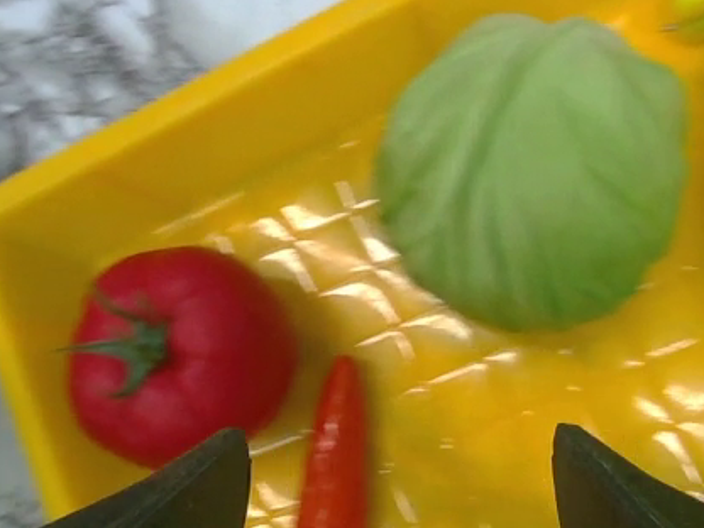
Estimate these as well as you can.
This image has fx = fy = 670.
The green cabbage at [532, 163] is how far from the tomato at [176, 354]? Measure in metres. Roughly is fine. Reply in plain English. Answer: That's roughly 0.13 meters.
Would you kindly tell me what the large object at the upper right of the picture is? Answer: A green cabbage.
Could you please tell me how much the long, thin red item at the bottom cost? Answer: I'm sorry, but I can't tell its price from a photo.
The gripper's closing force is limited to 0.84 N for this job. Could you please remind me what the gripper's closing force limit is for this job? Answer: The gripper's closing force limit is 0.84 N.
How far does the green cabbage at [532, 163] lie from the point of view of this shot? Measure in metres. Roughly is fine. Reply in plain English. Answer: Estimated at 0.18 meters.
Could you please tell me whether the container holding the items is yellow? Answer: Yes, it is yellow.
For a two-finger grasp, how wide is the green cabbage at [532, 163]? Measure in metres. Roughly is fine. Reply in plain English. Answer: That'd be about 0.09 meters.
